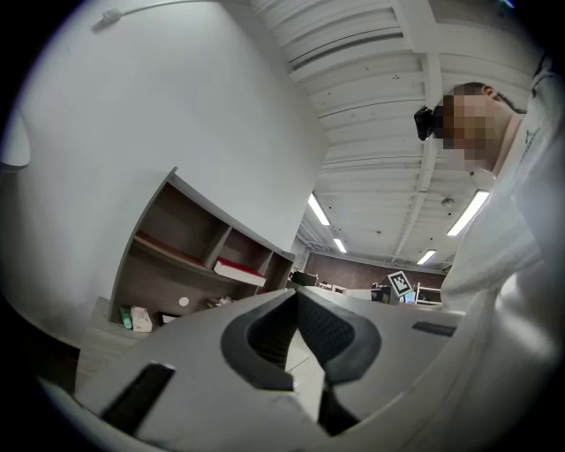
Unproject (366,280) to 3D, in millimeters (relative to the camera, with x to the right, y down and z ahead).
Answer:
(3064, 2268, 4591)

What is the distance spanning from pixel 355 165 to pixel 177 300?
92.75 inches

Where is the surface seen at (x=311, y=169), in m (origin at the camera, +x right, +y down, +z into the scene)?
(0.223, -0.541, 1.287)

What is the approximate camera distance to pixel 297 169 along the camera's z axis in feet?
3.61

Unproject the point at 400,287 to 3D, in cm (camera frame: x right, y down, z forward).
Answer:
(28.3, 16.4, 26.1)

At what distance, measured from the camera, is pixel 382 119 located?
3.463ft

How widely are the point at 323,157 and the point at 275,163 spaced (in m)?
0.88

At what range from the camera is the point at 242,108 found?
0.62 metres

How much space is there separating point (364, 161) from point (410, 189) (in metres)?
0.92

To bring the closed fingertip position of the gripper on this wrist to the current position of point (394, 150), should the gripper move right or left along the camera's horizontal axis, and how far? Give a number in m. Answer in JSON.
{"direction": "right", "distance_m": 1.320}

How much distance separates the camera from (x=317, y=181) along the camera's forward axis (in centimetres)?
244.1

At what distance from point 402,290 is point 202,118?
99.8 centimetres

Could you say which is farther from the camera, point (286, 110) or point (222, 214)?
point (286, 110)

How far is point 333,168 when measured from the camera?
2005 millimetres

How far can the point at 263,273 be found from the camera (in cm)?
71.6

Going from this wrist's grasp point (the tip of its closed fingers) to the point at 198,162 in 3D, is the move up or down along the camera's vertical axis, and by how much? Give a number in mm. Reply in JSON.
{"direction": "up", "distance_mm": 328}

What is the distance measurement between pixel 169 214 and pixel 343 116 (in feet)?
5.97

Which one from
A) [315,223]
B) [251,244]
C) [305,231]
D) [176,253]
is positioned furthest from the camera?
[305,231]

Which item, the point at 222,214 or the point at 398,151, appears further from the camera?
the point at 398,151

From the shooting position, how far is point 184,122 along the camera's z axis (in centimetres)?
41.6

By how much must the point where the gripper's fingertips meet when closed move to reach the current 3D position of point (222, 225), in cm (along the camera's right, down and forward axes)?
(-32.4, -4.2, 47.6)

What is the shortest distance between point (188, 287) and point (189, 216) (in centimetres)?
33.4

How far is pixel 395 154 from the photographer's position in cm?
133.4

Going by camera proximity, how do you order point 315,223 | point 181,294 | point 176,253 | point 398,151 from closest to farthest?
1. point 176,253
2. point 181,294
3. point 398,151
4. point 315,223

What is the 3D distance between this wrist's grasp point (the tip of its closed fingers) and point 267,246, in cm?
64.9

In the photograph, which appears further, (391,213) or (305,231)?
(305,231)

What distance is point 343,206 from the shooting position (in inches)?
109.99
